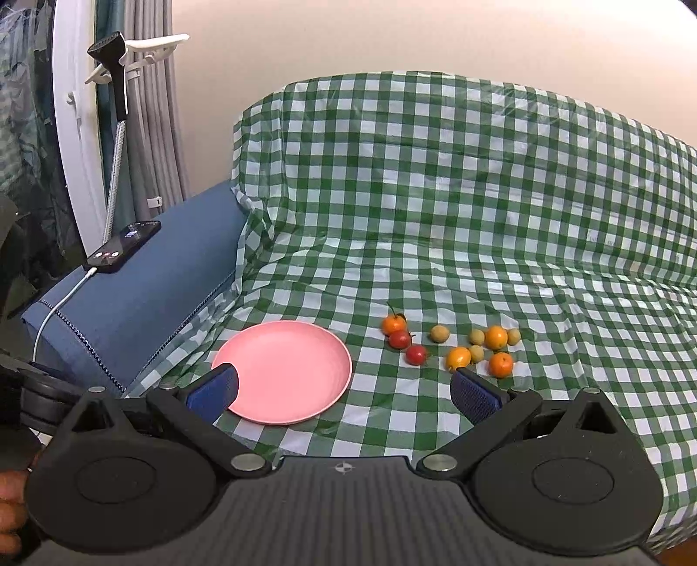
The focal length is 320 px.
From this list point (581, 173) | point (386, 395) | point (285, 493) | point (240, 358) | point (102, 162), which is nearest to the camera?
point (285, 493)

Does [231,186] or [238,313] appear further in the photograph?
[231,186]

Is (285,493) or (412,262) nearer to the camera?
(285,493)

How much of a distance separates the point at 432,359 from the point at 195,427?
45.2cm

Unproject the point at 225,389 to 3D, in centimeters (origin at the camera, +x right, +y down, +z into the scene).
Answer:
(-4.6, 3.8, 11.6)

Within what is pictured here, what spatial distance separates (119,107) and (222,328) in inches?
26.84

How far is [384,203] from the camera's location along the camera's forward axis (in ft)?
2.397

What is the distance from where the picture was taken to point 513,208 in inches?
27.01

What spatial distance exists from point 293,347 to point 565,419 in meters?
0.451

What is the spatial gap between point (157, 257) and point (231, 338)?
180 millimetres

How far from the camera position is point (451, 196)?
2.306 feet

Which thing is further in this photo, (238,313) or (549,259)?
(549,259)

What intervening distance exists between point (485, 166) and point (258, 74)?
73.6cm

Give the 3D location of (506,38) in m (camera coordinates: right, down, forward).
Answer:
(0.447, -0.697, 0.610)

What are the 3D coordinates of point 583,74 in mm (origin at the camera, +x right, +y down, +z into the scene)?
(687, -625, 585)

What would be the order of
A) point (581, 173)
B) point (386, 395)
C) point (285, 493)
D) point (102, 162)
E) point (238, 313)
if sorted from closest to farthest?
point (285, 493), point (386, 395), point (238, 313), point (581, 173), point (102, 162)

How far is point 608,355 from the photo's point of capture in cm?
44.1

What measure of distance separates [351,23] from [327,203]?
562 millimetres

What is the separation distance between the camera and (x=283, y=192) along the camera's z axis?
0.734m

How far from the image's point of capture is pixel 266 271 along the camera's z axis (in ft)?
2.242

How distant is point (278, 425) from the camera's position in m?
0.375

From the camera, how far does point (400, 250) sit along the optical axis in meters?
0.733

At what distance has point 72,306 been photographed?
0.317 meters
